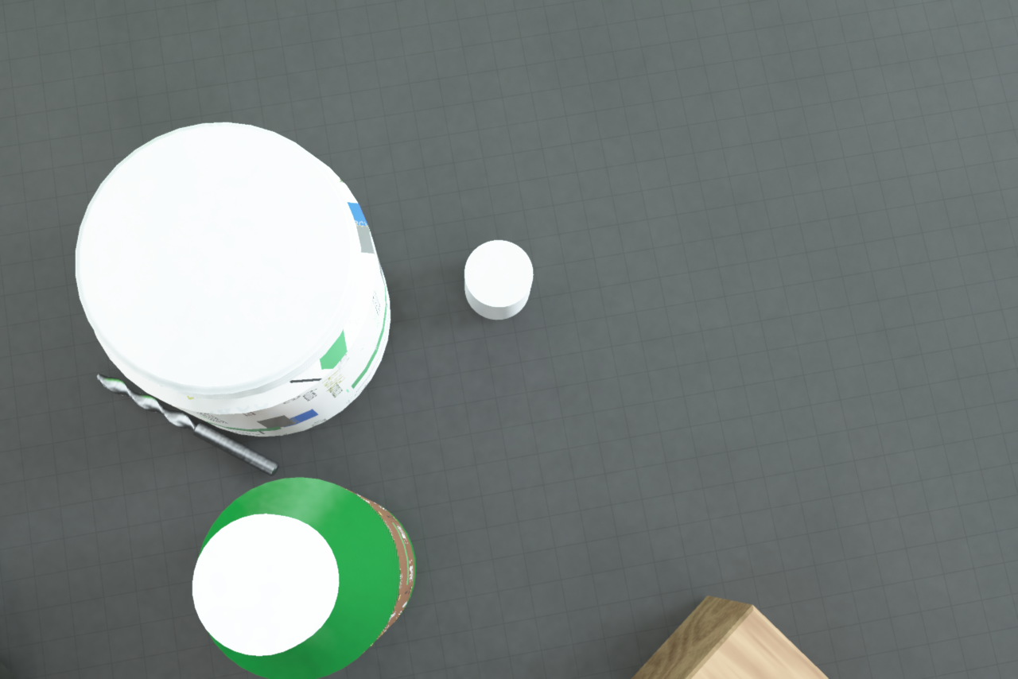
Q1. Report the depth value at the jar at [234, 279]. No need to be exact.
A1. 13 in

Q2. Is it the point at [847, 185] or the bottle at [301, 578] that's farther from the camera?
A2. the point at [847, 185]

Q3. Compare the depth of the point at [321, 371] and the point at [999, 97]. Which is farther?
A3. the point at [999, 97]

